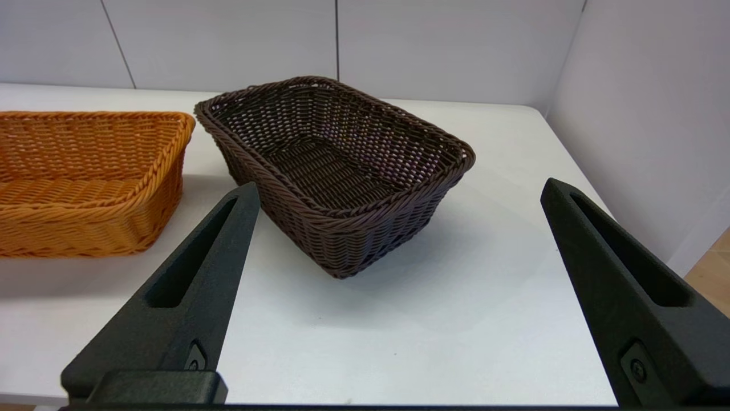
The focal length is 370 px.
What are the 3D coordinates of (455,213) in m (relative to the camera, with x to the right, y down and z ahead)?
(0.113, 0.010, 0.469)

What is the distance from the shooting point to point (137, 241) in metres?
0.397

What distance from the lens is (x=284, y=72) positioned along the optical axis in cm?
73.1

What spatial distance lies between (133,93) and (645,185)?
93.0 centimetres

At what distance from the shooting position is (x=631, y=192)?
50.6 centimetres

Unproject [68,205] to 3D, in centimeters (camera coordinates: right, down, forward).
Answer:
(-27.4, 0.0, 33.7)

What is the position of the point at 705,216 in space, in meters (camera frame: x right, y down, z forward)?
(0.368, 0.012, 0.397)

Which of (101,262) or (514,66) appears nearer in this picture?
(101,262)

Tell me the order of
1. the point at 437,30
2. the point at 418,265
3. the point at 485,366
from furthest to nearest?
1. the point at 437,30
2. the point at 418,265
3. the point at 485,366

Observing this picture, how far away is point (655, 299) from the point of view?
0.275 ft

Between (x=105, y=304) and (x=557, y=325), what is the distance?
0.436 metres

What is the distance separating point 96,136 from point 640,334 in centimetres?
58.5

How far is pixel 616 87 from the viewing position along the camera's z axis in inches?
21.25

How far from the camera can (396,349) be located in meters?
0.324

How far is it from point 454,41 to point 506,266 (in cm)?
45.6

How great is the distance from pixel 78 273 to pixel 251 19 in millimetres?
509

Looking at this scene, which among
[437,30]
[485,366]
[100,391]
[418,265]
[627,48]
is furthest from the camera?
[437,30]

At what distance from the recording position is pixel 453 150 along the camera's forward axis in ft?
1.290

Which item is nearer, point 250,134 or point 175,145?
point 175,145

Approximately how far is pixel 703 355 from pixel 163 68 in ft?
2.890

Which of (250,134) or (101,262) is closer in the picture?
(101,262)

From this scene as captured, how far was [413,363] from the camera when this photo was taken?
0.314 m

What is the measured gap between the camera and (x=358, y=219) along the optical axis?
1.010 feet
